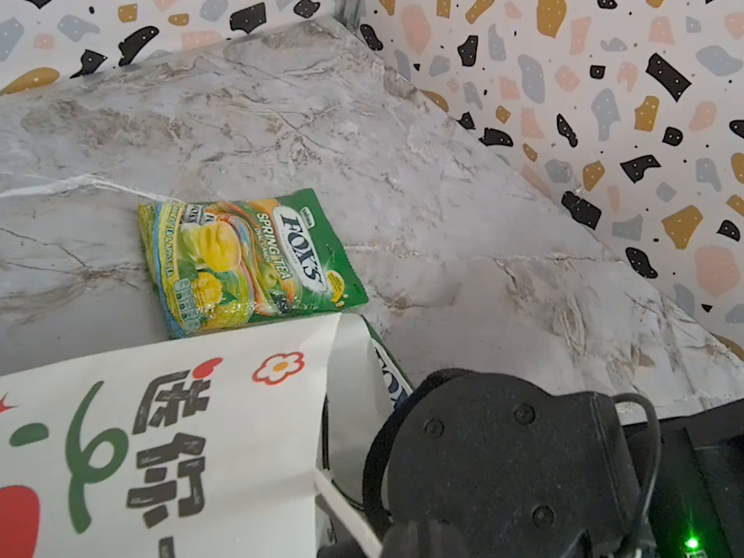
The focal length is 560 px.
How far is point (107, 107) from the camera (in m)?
0.559
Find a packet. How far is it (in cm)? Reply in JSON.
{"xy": [243, 262], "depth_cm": 46.0}
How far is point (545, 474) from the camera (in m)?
0.155
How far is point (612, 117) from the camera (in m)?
0.693
